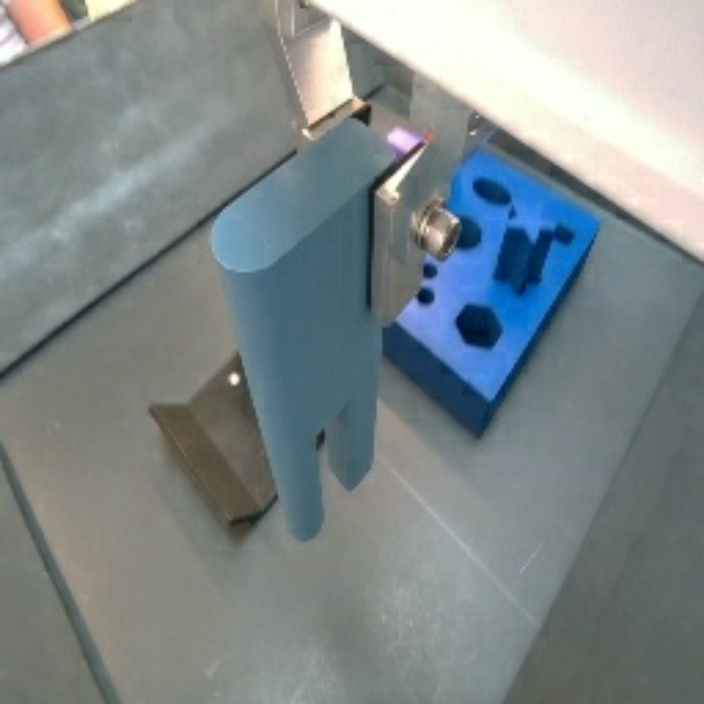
(1) Are the camera and the surface at (463, 334) separated by more than 0.2 m? Answer in JSON.
Solution: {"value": true}
(2) I want the depth gap: how far behind the surface at (534, 386) is the surface at (232, 78)? Use meters. Answer in JSON.
Solution: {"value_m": 0.152}
(3) Estimate the depth separation of the surface at (578, 279) relative to the surface at (380, 496). Use meters. Answer in JSON.
Solution: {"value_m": 0.109}
(4) Between the surface at (188, 378) and the surface at (595, 526), which is nearer the lens? Answer in JSON.
Solution: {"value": "surface at (595, 526)"}
